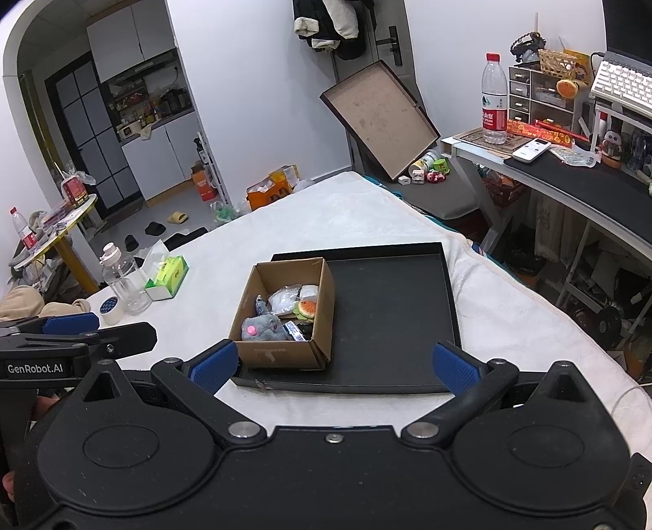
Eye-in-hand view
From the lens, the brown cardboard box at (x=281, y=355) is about 0.485 meters away.
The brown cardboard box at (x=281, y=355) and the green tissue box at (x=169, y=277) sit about 0.498 meters from each other.
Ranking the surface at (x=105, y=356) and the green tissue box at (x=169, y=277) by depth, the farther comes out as the green tissue box at (x=169, y=277).
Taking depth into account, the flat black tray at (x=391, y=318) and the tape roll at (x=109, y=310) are 0.820 meters apart.
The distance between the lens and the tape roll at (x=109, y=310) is 0.741 meters.
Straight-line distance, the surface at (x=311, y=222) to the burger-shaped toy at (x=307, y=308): 0.409 meters.
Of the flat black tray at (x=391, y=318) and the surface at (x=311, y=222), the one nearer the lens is the flat black tray at (x=391, y=318).
